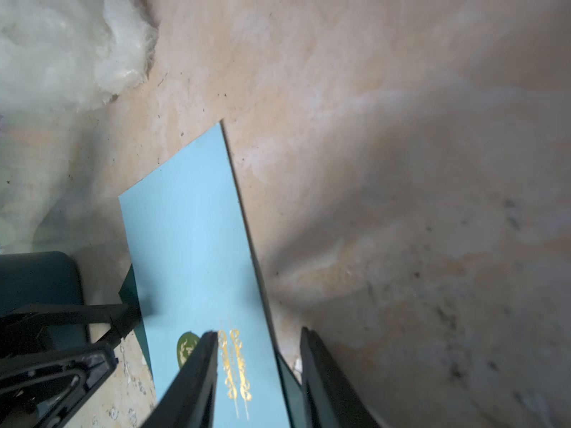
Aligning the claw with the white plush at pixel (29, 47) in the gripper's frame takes 5.0 inches left and 4.1 inches up.
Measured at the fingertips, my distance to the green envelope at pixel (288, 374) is 0.9 inches.
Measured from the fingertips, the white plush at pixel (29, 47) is 7.4 inches away.
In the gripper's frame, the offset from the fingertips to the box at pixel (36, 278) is 7.7 inches left, 2.4 inches down and 4.1 inches forward.
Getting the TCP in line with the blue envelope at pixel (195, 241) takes 1.3 inches left and 0.4 inches up.
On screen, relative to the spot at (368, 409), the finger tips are higher.
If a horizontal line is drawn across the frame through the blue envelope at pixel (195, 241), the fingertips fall below it.
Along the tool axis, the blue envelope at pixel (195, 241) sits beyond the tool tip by 2.1 inches.
